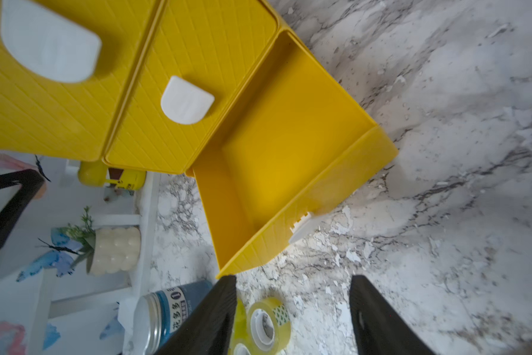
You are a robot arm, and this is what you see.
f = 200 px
Q1. Does the end effector need a leftward or rightward shift to align with the glossy yellow-green tape roll @ x=260, y=320?
A1. Left

Q2. how far is the glossy yellow-green tape roll @ x=260, y=320 in front of gripper along the direction its pointing
A2. 70 mm

Q3. Along the gripper frame's vertical axis, how far is the glossy yellow-green tape roll @ x=260, y=320 from where the gripper points?
A3. 149 mm down

